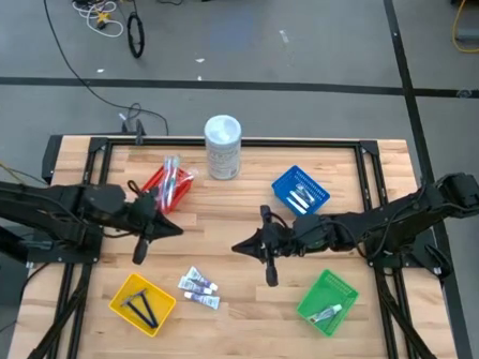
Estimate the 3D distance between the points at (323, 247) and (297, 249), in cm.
5.6
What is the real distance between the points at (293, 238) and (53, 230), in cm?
60.7
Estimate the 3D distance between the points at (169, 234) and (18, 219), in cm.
37.3
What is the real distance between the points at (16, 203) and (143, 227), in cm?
26.2
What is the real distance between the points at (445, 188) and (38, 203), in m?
0.843
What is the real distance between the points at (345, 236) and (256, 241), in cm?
19.4
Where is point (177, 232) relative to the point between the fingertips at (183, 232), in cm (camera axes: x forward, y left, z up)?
-1.5, 1.3, 0.2
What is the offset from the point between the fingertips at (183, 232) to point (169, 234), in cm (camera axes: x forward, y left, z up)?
-1.7, 3.0, -0.3
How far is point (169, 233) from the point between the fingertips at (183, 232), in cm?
3.7
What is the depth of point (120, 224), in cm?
73.5
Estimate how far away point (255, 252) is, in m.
0.763
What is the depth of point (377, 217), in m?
0.707
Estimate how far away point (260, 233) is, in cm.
77.8
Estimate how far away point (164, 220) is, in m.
0.778
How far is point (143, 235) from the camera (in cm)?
75.0
